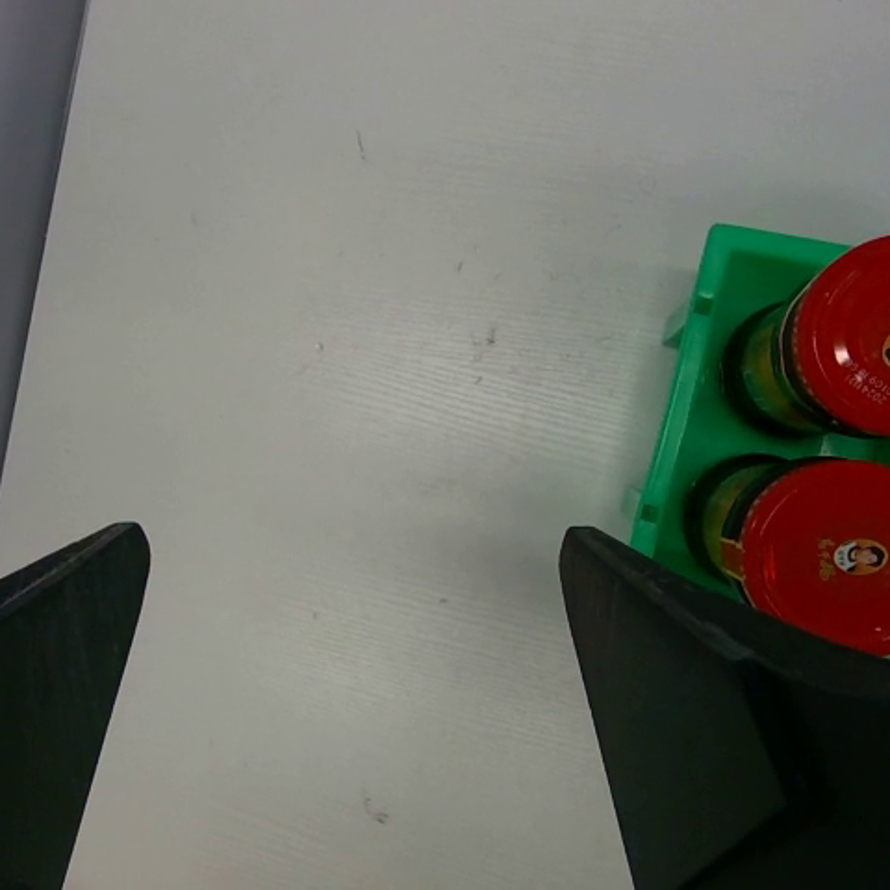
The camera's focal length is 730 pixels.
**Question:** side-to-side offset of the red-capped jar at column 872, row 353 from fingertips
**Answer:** It's 163 millimetres to the right.

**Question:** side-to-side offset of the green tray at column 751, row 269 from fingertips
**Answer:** It's 158 millimetres to the right.

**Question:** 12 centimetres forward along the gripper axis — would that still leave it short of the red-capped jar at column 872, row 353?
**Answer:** no

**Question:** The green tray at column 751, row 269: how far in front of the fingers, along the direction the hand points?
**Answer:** That'd be 168 millimetres.

